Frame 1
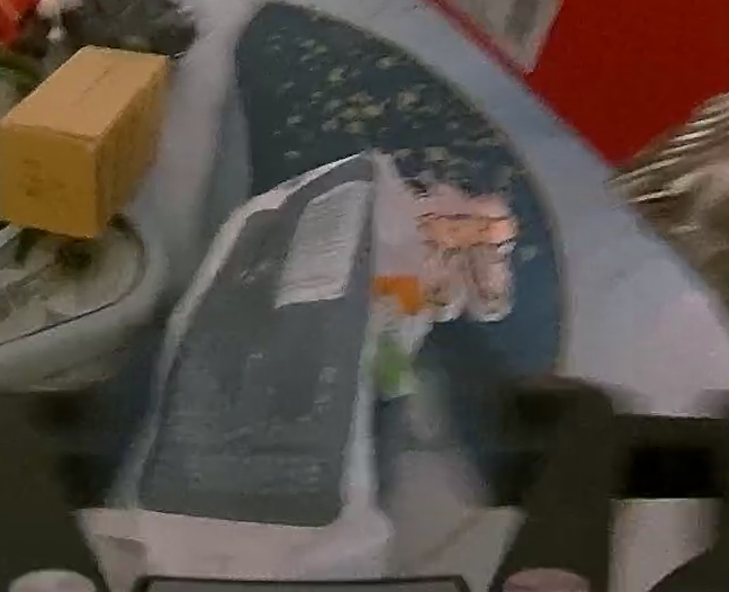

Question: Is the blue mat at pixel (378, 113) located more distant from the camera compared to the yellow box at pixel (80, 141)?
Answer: yes

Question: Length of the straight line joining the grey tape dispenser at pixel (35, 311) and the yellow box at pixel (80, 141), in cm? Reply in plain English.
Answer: The real-world distance between the grey tape dispenser at pixel (35, 311) and the yellow box at pixel (80, 141) is approximately 5.1 cm.

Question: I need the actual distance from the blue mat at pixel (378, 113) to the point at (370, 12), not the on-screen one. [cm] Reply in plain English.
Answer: From the blue mat at pixel (378, 113) to the point at (370, 12) it is 6.0 cm.

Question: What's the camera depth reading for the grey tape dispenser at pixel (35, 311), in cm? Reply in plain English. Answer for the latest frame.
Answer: The distance between the lens and the grey tape dispenser at pixel (35, 311) is 22.9 cm.

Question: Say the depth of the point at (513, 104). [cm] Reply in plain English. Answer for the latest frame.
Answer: Along the camera's viewing axis, the point at (513, 104) is 32.9 cm out.

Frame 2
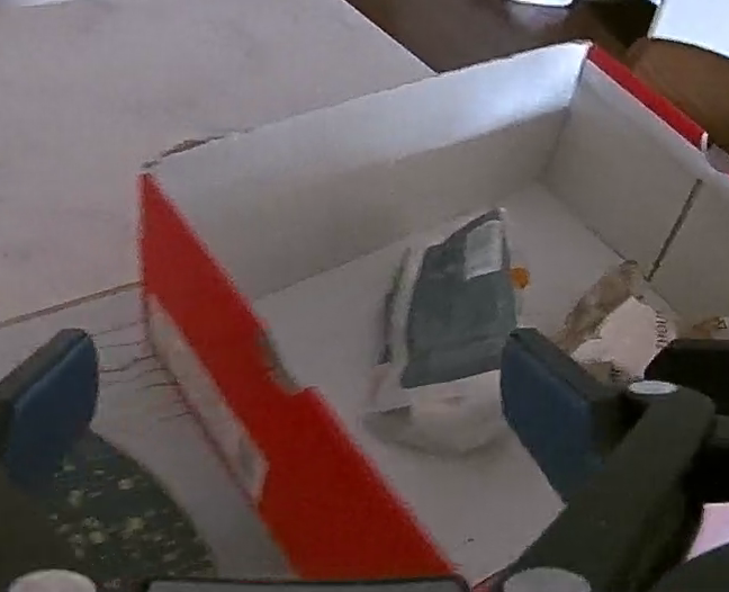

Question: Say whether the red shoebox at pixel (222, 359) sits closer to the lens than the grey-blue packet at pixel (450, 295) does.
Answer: yes

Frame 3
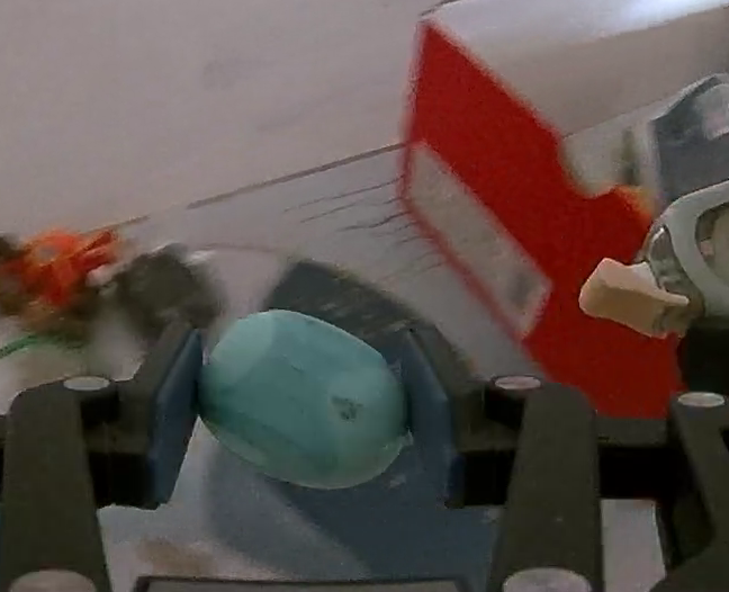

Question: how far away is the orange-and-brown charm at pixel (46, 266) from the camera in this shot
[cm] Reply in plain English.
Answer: The orange-and-brown charm at pixel (46, 266) has a depth from the camera of 35.2 cm.

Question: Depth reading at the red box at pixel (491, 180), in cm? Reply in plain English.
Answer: Measured from the camera, the red box at pixel (491, 180) is 35.2 cm away.

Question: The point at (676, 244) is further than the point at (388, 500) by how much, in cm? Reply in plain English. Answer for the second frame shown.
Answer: The difference in camera distance, the point at (676, 244) minus the point at (388, 500), is 21.1 cm.

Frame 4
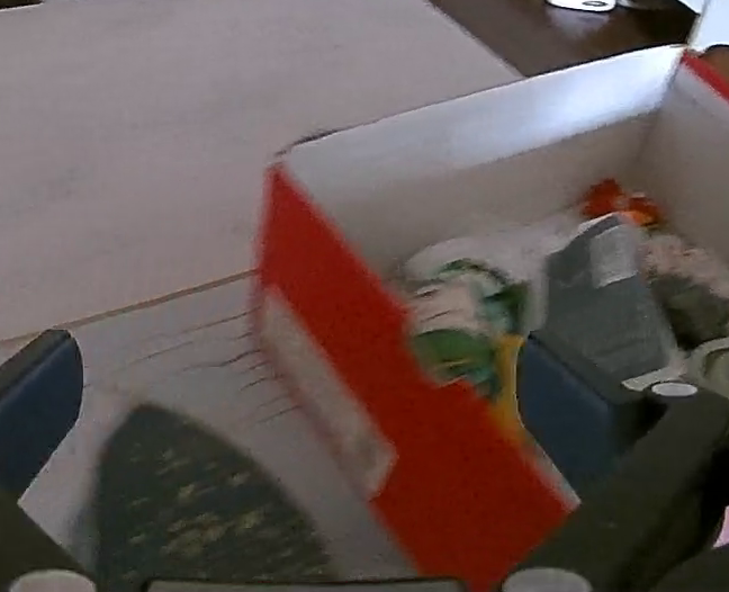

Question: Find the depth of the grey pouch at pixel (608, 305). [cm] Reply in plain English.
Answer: By my estimate, the grey pouch at pixel (608, 305) is 38.3 cm from the camera.

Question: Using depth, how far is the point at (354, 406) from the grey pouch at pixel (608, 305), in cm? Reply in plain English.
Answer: The grey pouch at pixel (608, 305) lies at a distance from the point at (354, 406) of about 13.1 cm.

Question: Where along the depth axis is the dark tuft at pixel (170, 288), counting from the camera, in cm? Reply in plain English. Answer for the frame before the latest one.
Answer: From where the picture was taken, the dark tuft at pixel (170, 288) is about 34.8 cm away.

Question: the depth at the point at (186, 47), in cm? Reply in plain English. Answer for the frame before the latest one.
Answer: The estimated depth of the point at (186, 47) from the camera is 49.8 cm.

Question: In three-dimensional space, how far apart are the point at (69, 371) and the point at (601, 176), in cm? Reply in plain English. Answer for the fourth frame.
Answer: The distance from the point at (69, 371) to the point at (601, 176) is 43.0 cm.

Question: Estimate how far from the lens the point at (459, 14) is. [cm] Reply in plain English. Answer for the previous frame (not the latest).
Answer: The scene depth at the point at (459, 14) is 35.9 cm.

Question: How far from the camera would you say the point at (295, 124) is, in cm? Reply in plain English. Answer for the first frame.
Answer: From where the picture was taken, the point at (295, 124) is about 29.8 cm away.

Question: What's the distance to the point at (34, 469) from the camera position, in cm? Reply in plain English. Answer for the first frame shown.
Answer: The camera sees the point at (34, 469) at a depth of 8.0 cm.

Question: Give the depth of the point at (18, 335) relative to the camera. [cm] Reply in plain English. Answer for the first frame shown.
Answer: The distance from the camera to the point at (18, 335) is 22.3 cm.

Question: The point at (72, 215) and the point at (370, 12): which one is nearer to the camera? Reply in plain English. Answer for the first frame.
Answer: Of the point at (72, 215) and the point at (370, 12), nearest the camera position is the point at (72, 215).

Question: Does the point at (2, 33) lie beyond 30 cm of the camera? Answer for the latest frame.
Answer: yes

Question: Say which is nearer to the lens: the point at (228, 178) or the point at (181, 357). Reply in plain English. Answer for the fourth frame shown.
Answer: Depth-wise, of the point at (228, 178) and the point at (181, 357), the nearer is the point at (181, 357).

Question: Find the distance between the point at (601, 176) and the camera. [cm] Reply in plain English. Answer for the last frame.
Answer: The distance from the camera to the point at (601, 176) is 50.5 cm.

